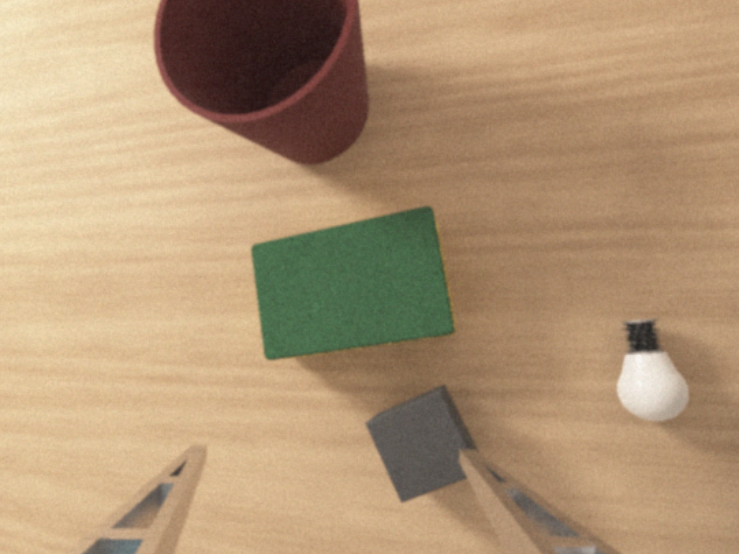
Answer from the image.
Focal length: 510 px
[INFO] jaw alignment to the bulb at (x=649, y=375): Right: 0.13 m / up: 0.01 m.
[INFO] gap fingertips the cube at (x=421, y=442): 0.07 m.
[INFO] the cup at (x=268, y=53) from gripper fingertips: 0.21 m.
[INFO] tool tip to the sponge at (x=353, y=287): 0.09 m.
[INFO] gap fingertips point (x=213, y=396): 0.14 m.
